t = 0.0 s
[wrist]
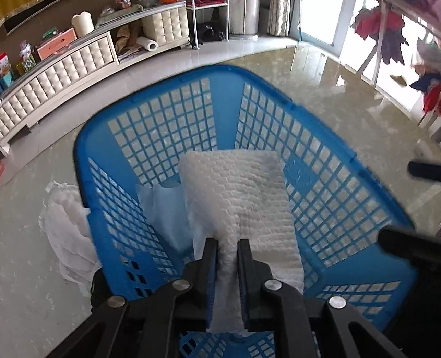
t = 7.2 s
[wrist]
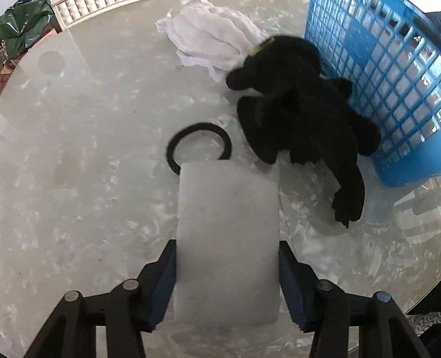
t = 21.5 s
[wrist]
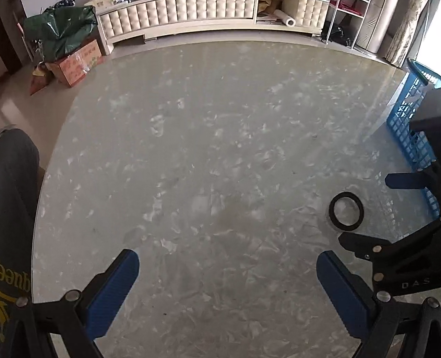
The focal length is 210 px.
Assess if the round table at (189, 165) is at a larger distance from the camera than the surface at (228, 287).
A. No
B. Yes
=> B.
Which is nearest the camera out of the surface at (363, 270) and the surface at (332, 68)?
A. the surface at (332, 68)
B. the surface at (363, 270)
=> B.
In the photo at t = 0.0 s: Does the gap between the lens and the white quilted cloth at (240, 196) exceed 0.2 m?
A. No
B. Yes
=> A.
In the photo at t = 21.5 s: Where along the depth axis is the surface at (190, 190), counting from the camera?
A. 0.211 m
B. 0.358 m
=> A.
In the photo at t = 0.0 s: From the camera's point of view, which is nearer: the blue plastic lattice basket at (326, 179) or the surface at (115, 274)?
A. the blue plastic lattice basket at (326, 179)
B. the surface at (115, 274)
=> B.
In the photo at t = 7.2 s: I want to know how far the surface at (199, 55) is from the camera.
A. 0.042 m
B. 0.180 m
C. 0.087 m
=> B.
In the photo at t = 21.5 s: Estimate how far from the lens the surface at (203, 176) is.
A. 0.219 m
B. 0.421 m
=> A.
